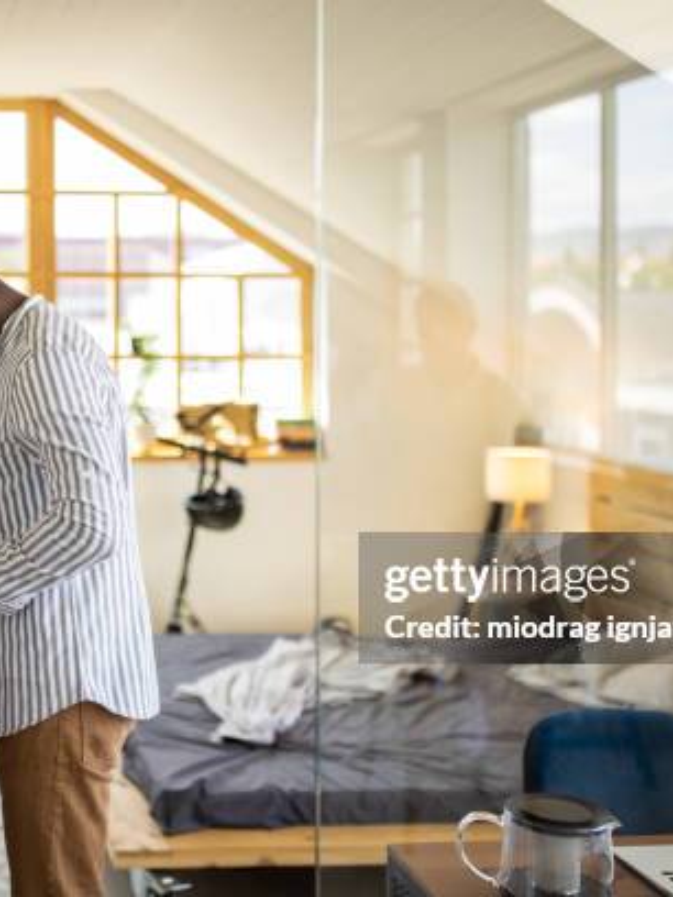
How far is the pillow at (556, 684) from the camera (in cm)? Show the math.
Edges: (507, 669), (617, 669)
Actual span ≈ 18.3 cm
Apparent span = 617 - 507 = 110 px
Focal length ≈ 1510 px
Distance from the camera = focal length * actual span / apparent span = 1510 * 18.3 / 110 = 251.2 cm
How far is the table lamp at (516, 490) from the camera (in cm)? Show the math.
Edges: (519, 446), (519, 532)
Actual span ≈ 14.3 cm
Apparent span = 532 - 446 = 86 px
Distance from the camera = focal length * actual span / apparent span = 1510 * 14.3 / 86 = 251.1 cm
